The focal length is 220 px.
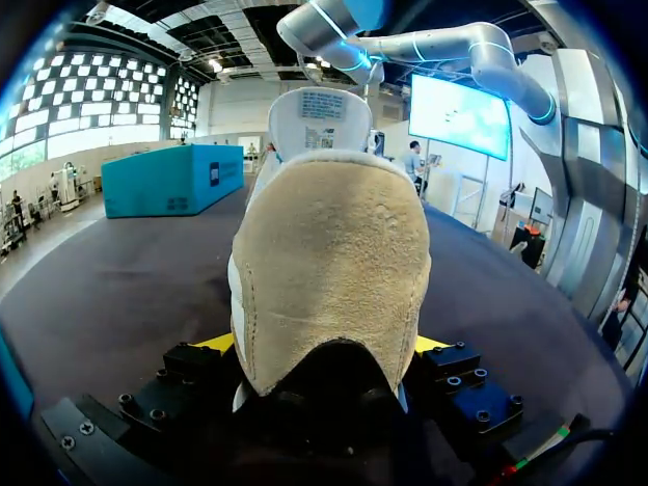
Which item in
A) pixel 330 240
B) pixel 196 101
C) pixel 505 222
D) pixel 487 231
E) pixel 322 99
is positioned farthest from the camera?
pixel 196 101

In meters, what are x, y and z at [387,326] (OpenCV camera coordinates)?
(0.023, 0.029, 0.072)

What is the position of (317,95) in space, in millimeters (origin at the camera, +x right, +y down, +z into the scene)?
(-5, -107, 132)

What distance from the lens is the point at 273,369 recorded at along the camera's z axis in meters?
0.07

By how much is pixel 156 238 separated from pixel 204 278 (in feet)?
0.55

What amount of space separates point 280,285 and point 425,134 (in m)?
2.10

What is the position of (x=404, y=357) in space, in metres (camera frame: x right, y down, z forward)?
(0.032, 0.045, 0.074)

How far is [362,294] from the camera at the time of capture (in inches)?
2.77

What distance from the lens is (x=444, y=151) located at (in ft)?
10.70

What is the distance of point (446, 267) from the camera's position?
26.3 cm

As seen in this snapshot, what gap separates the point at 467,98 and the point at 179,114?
7.18 meters

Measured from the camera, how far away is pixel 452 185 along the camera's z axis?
10.670 ft

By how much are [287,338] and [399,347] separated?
0.04 meters

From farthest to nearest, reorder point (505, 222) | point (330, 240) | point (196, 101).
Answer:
point (196, 101) > point (505, 222) > point (330, 240)

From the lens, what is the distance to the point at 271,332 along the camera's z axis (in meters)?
0.07

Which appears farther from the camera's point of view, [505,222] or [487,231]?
[487,231]

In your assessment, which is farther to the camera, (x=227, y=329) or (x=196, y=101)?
(x=196, y=101)

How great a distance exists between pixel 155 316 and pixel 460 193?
3.82 meters

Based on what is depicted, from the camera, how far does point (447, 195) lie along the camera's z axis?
3.44m

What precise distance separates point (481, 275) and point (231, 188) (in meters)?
0.62

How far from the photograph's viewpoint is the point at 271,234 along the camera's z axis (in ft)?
0.23

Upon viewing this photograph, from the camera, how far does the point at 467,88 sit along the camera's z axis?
4.341 feet

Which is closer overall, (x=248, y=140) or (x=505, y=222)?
(x=505, y=222)
